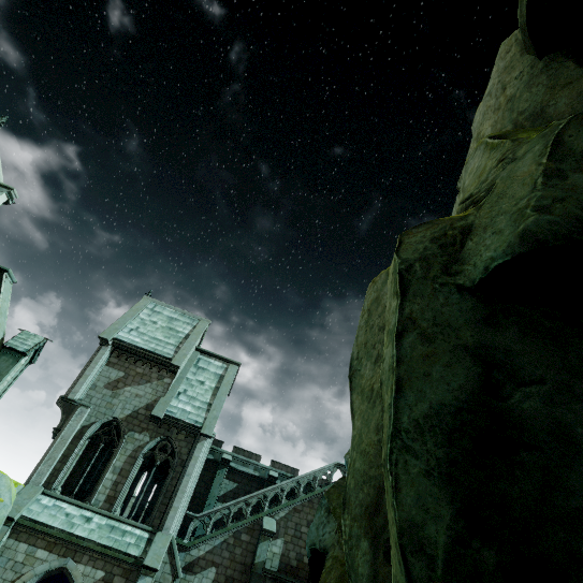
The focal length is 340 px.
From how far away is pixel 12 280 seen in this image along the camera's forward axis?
1720 cm

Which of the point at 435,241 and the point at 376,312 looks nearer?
the point at 435,241

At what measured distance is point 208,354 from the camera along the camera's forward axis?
25.3 m

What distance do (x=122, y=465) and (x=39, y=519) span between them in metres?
4.03

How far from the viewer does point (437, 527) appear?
2.60 m

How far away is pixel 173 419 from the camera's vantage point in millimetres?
19511

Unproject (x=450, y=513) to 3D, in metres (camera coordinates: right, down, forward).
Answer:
(1.21, 1.72, 2.62)

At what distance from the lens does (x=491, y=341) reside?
132 inches

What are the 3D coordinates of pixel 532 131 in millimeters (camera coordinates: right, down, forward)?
(3247, -2148, 4997)

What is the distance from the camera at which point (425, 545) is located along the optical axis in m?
2.56

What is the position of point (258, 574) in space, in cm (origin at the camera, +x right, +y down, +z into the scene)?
(-174, 1451, 1664)

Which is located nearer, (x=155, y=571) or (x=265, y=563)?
(x=155, y=571)

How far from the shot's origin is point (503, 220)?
3.88m

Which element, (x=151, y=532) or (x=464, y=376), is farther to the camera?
(x=151, y=532)

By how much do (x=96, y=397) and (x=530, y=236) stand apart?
72.7 feet

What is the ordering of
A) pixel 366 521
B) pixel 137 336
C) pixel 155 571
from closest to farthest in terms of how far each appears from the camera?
pixel 366 521 → pixel 155 571 → pixel 137 336

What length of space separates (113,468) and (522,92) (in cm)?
2174

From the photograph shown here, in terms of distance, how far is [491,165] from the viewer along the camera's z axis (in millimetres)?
4729

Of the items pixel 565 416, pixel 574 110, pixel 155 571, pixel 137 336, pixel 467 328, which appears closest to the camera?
pixel 565 416

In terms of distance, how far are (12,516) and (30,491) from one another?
141cm

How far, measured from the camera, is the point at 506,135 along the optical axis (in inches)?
205

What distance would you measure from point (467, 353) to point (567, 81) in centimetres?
476

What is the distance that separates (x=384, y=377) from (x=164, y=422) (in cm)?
1904
